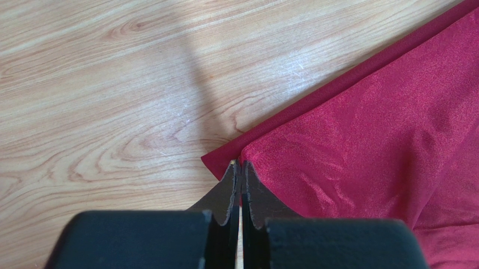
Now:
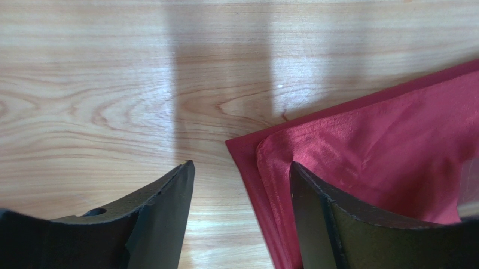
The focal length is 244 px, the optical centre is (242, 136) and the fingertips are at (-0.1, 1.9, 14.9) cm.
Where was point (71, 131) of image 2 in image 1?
[55, 192]
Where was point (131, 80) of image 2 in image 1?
[91, 135]
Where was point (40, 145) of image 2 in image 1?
[33, 212]
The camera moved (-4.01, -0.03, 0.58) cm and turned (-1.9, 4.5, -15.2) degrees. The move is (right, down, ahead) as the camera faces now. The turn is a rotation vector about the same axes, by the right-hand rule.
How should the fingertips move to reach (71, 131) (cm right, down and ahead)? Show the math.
In image 1: (55, 192)
Lens distortion: small
Without the rotation = (55, 192) rotated by (1.9, -4.5, 15.2) degrees = (16, 130)
Shift in x = 16 - 71 = -55 px
Pixels from centre = 16 - 242 = -226 px
Depth = (focal length * move right - pixels from centre * move ahead) / shift = (244 * (-4.01) - (-226) * 0.58) / (-55) = (-978.44 - (-131.08)) / (-55) = -847.36 / (-55) = 15.4 cm
Right of the camera ~ -11.0 cm
Down from the camera ~ -0.4 cm
Offset = (right, down, depth) - fingertips = (-11.0, -0.4, 15.4) - (-0.1, 1.9, 14.9) = (-10.9, -2.3, 0.5) cm
If I closed now, would that point be between the fingertips? no
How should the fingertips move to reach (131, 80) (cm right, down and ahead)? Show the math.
In image 1: (91, 135)
Lens distortion: small
Without the rotation = (91, 135) rotated by (1.9, -4.5, 15.2) degrees = (70, 82)
Shift in x = 70 - 131 = -61 px
Pixels from centre = 70 - 242 = -172 px
Depth = (focal length * move right - pixels from centre * move ahead) / shift = (244 * (-4.01) - (-172) * 0.58) / (-61) = (-978.44 - (-99.76)) / (-61) = -878.68 / (-61) = 14.4 cm
Right of the camera = (x - centre x) * depth / focal length = (131 - 242) * 14.4 / 244 = -6.6 cm
Down from the camera = (y - centre y) * depth / focal length = (80 - 136) * 14.4 / 244 = -3.3 cm
Offset = (right, down, depth) - fingertips = (-6.6, -3.3, 14.4) - (-0.1, 1.9, 14.9) = (-6.5, -5.2, -0.5) cm
If I closed now, would that point be between the fingertips? no
